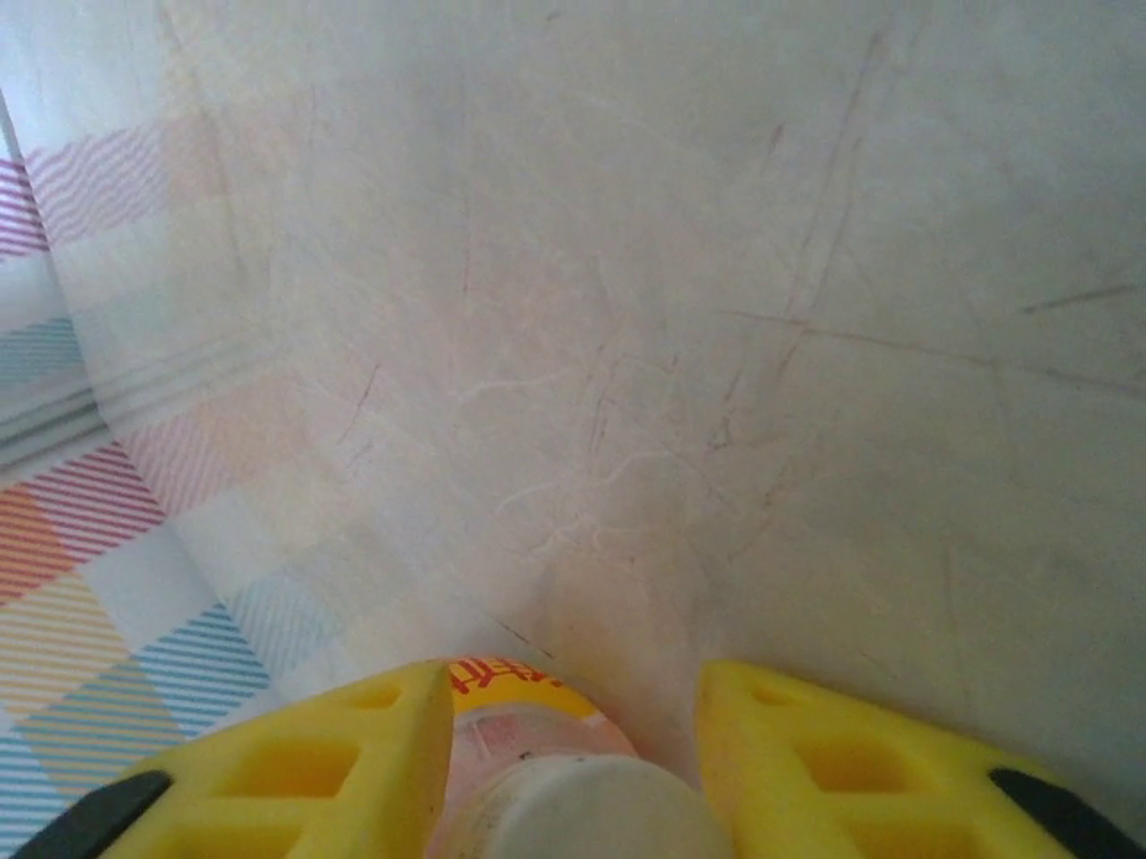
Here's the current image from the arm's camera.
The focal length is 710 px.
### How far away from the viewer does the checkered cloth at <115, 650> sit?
It's roughly 0.585 m from the lens.

